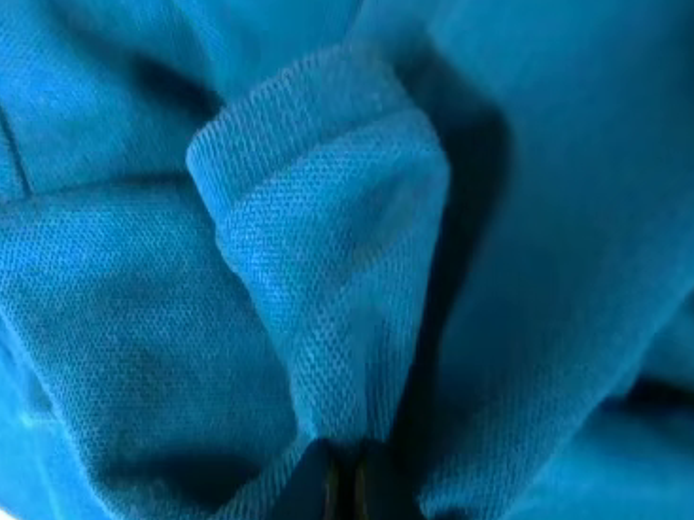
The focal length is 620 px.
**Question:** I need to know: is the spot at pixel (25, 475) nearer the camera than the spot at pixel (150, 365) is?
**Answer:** No.

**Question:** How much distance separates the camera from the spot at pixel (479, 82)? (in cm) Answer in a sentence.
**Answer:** In this image, the depth of the spot at pixel (479, 82) is roughly 16.5 centimeters.

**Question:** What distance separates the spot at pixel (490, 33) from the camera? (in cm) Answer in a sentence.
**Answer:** The spot at pixel (490, 33) lies at roughly 16.0 centimeters from the camera.

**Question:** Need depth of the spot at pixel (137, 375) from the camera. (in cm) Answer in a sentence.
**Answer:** From the viewpoint of this photo, the spot at pixel (137, 375) is 15.4 centimeters away.

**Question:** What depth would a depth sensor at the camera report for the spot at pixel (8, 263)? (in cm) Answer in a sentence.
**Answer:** From the viewpoint of this photo, the spot at pixel (8, 263) is 15.4 centimeters away.

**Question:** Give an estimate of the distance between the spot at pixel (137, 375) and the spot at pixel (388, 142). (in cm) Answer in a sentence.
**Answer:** In the real scene, the spot at pixel (137, 375) and the spot at pixel (388, 142) are separated by 8.6 centimeters, point to point.

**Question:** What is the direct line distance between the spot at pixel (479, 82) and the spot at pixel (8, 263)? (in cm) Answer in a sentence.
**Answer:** The distance of the spot at pixel (479, 82) from the spot at pixel (8, 263) is about 13.1 centimeters.

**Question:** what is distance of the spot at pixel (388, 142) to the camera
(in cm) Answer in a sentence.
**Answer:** The spot at pixel (388, 142) is at a depth of 12.4 centimeters.

